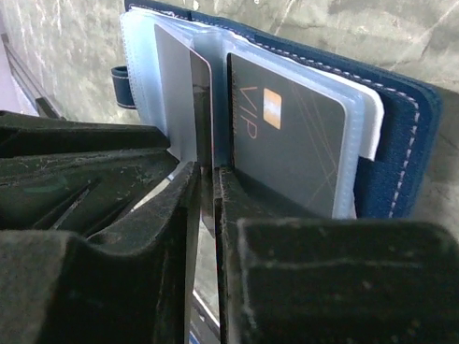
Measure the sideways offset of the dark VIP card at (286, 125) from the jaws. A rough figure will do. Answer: Best guess: 2 centimeters to the right.
